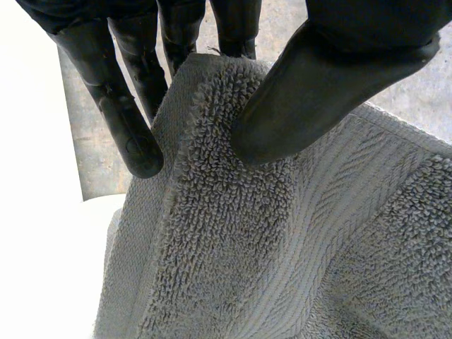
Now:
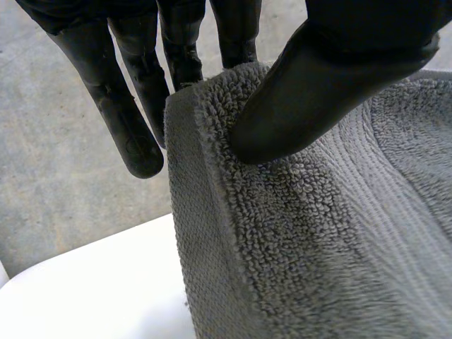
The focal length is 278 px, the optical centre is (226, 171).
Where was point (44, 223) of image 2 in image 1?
[113, 168]
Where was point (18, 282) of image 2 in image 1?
[89, 204]
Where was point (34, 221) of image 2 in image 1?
[107, 165]
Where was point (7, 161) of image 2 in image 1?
[99, 117]
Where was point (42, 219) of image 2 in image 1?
[112, 165]
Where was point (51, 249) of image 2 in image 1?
[114, 189]
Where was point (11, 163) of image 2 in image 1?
[102, 120]
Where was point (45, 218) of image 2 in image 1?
[115, 165]
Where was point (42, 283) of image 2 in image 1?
[105, 209]
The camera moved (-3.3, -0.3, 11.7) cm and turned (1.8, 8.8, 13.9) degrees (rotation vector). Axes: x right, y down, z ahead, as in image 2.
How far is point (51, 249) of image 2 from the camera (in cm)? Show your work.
Same point in image 1: (114, 189)
Lens distortion: small
Without the rotation = (114, 189) rotated by (-1.8, -8.8, -13.9) degrees = (70, 233)
Shift in x = 70 - 51 = 19 px
Pixels from centre = 70 - 226 = -156 px
Depth = (focal length × move right - pixels from centre × move ahead) / shift = (278 × (-3.3) - (-156) × 11.7) / 19 = (-917.4 - (-1825.2)) / 19 = 907.8 / 19 = 47.8 cm
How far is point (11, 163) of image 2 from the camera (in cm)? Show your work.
Same point in image 1: (102, 120)
Lens distortion: small
Without the rotation = (102, 120) rotated by (-1.8, -8.8, -13.9) degrees = (39, 164)
Shift in x = 39 - 11 = 28 px
Pixels from centre = 39 - 226 = -187 px
Depth = (focal length × move right - pixels from centre × move ahead) / shift = (278 × (-3.3) - (-187) × 11.7) / 28 = (-917.4 - (-2187.9)) / 28 = 1270.5 / 28 = 45.4 cm
